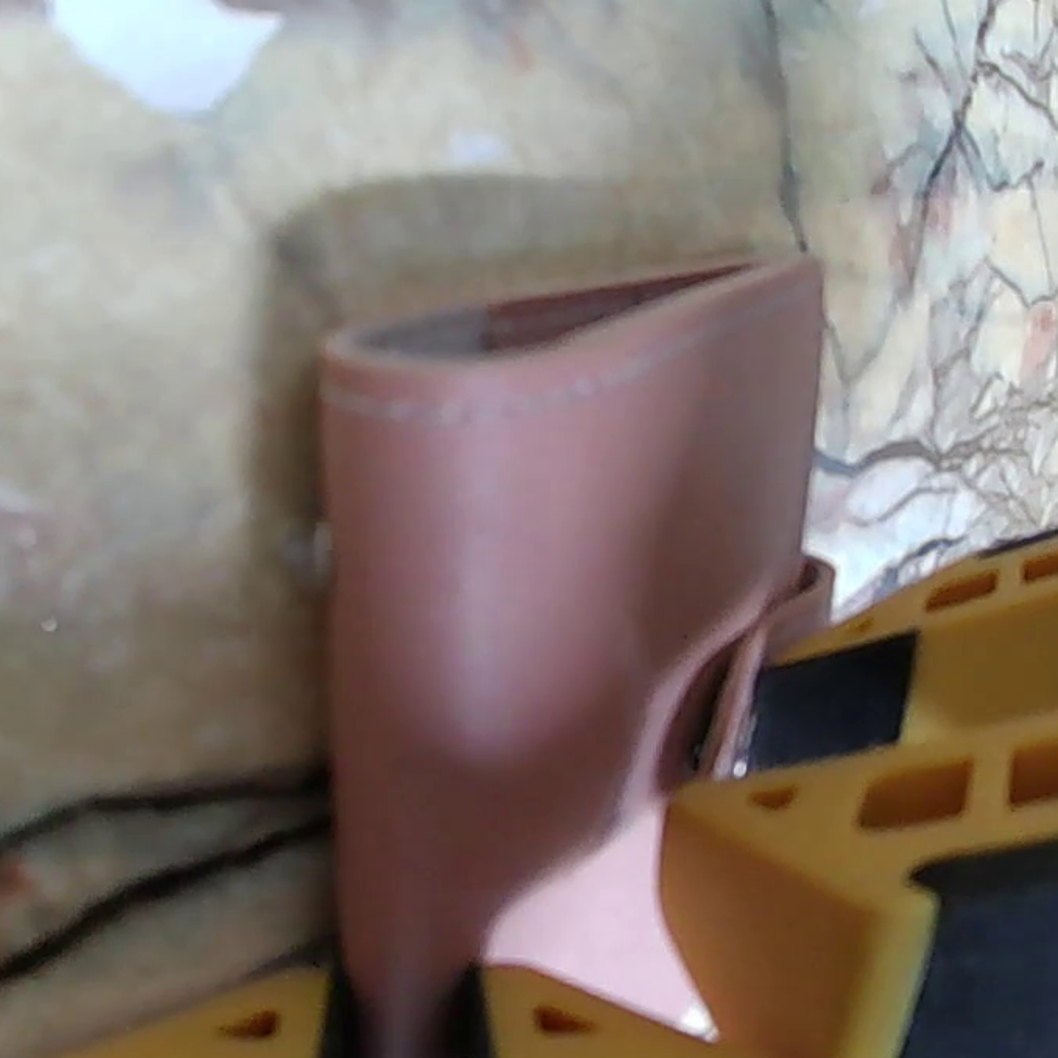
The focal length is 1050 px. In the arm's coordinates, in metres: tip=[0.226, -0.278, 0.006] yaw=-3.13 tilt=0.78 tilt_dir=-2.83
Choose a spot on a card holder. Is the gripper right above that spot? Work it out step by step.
Card holder: pixel (566, 532)
Going straight down, the gripper lands at: (354, 965)
Offset right in the image ≈ 0.007 m
Offset up in the image ≈ 0.046 m
Image right, in the arm's axes = (cos(yaw), sin(yaw)) = (cos(-3.13), sin(-3.13)) = (-1.000, -0.012)
Image up, in the arm's axes = (-sin(yaw), cos(yaw)) = (0.012, -1.000)
Move = offset right × image right + offset up × image up = 0.007 × (-1.000, -0.012) + 0.046 × (0.012, -1.000) = (-0.006, -0.046) m
New position = tip + move = (0.226, -0.278) + (-0.006, -0.046) = (0.220, -0.324) m
Distance to move = √((-0.006)² + (-0.046)²) = 0.046 m
Lined up (within 0.02 m)? 0.046 ≥ 0.02, so no
